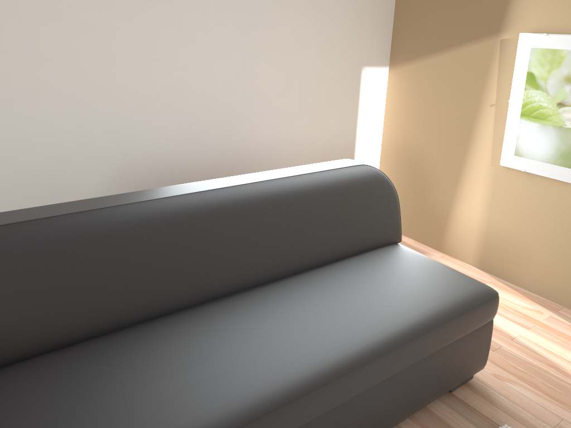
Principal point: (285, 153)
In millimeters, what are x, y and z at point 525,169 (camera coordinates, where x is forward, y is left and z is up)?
(2981, -1458, -99)

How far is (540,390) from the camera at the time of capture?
219 cm

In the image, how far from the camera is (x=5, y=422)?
1.28 meters

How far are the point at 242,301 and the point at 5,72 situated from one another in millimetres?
1501

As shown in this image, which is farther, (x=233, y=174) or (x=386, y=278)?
(x=233, y=174)

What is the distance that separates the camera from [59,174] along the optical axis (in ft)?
8.16

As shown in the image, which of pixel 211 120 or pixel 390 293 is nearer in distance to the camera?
pixel 390 293

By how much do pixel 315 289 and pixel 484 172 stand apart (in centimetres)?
175

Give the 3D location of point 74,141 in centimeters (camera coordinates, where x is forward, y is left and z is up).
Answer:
(250, 107, 6)

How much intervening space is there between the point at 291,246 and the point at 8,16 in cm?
163

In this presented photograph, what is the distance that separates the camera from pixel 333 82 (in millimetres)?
3468

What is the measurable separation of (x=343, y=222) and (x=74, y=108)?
4.77ft

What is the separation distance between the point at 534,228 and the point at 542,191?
0.24 m

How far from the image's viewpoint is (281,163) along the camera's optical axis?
335 centimetres

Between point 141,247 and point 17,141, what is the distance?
102cm

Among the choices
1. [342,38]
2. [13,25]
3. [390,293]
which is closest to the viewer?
[390,293]

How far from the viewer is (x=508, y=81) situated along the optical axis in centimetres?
303

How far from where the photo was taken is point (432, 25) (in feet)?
11.2

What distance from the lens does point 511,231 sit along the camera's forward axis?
3.12 m

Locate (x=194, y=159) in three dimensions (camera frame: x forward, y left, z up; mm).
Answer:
(2936, 545, -38)

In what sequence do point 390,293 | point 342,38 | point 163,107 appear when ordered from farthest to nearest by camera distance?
point 342,38
point 163,107
point 390,293

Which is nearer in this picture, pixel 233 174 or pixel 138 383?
pixel 138 383

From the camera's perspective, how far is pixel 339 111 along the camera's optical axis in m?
3.57
